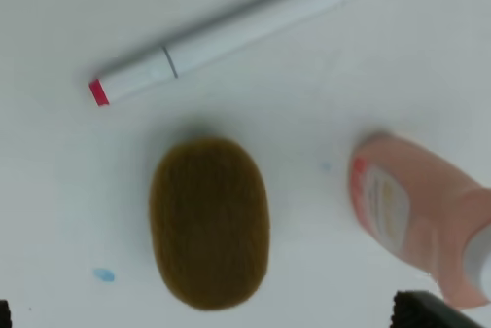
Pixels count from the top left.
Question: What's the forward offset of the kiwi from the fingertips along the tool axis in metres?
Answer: 0.117 metres

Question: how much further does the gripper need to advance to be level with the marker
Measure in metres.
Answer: 0.158 metres

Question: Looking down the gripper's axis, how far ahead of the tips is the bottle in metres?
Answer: 0.101 metres

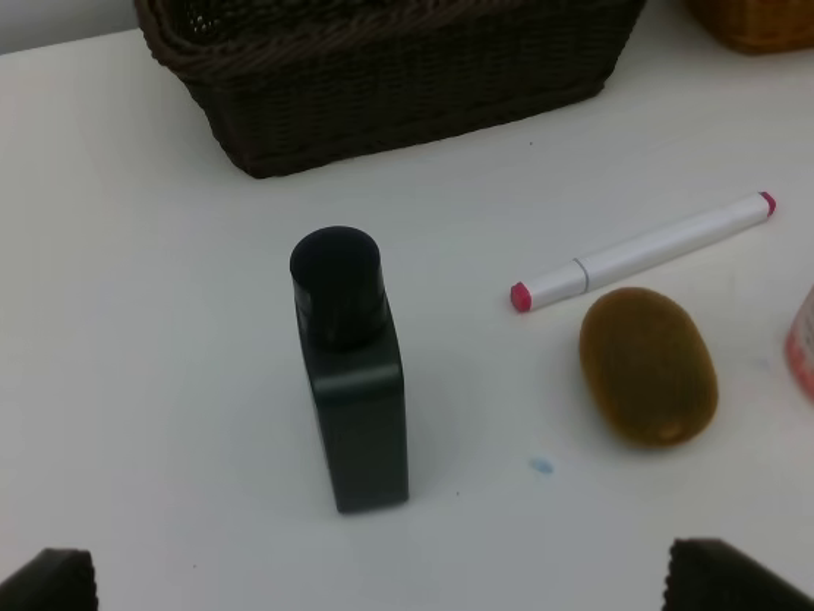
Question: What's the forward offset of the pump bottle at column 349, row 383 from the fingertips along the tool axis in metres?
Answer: 0.189 metres

